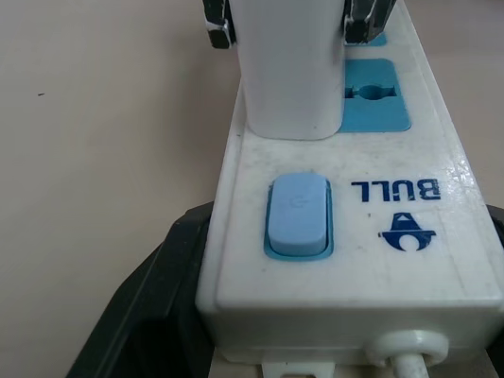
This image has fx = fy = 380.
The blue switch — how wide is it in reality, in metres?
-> 0.011 m.
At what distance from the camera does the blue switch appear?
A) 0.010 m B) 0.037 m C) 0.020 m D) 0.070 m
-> D
